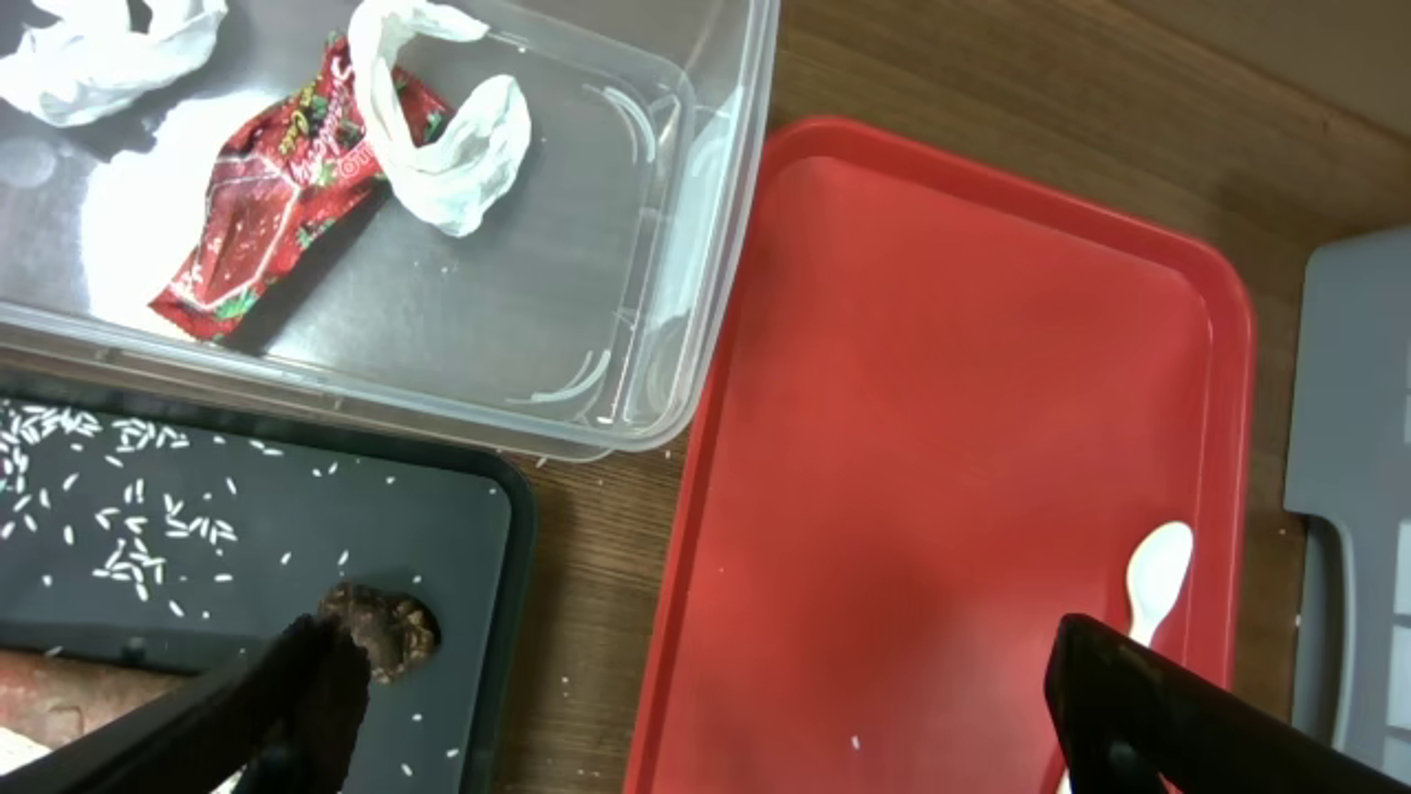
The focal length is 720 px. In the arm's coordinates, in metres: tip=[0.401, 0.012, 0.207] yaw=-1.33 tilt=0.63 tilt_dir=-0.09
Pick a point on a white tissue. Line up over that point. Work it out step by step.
White tissue: pixel (453, 175)
Where the gripper would land: (583, 546)
Error right in the image ≈ -0.057 m
Error up in the image ≈ 0.145 m
Image right, in the arm's axes = (cos(yaw), sin(yaw)) = (cos(-1.33), sin(-1.33)) = (0.238, -0.971)
Image up, in the arm's axes = (-sin(yaw), cos(yaw)) = (0.971, 0.238)
Move = error right · image right + error up · image up = -0.057 · (0.238, -0.971) + 0.145 · (0.971, 0.238) = (0.127, 0.090) m
Target = tip + move = (0.401, 0.012) + (0.127, 0.090) = (0.528, 0.102) m
Distance to move = √(0.127² + 0.090²) = 0.156 m
Lined up already (within 0.02 m)? 0.156 ≥ 0.02, so no
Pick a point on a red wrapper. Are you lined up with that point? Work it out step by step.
Red wrapper: pixel (296, 173)
Where the gripper would land: (583, 546)
Error right in the image ≈ -0.115 m
Error up in the image ≈ 0.143 m
Image right, in the arm's axes = (cos(yaw), sin(yaw)) = (cos(-1.33), sin(-1.33)) = (0.238, -0.971)
Image up, in the arm's axes = (-sin(yaw), cos(yaw)) = (0.971, 0.238)
Move = error right · image right + error up · image up = -0.115 · (0.238, -0.971) + 0.143 · (0.971, 0.238) = (0.111, 0.146) m
Target = tip + move = (0.401, 0.012) + (0.111, 0.146) = (0.512, 0.158) m
Distance to move = √(0.111² + 0.146²) = 0.183 m
Lined up (within 0.02 m)? 0.183 ≥ 0.02, so no
